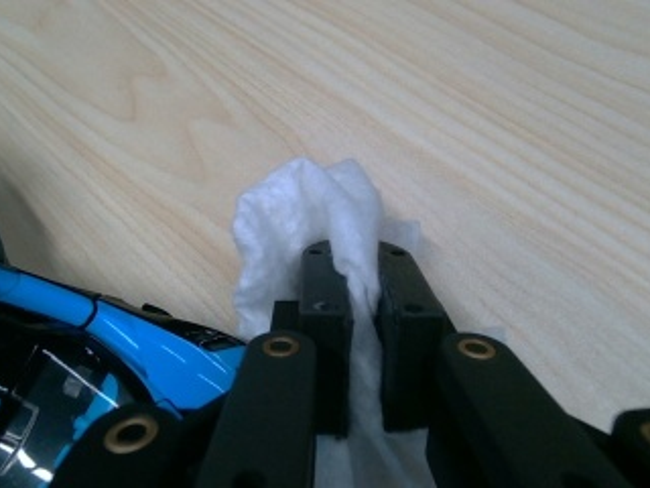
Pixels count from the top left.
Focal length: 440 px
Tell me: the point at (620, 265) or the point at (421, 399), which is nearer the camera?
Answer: the point at (421, 399)
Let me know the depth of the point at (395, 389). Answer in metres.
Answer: 0.075 meters
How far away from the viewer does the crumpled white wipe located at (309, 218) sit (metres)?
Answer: 0.089 meters
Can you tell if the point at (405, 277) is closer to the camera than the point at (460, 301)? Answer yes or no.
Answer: yes
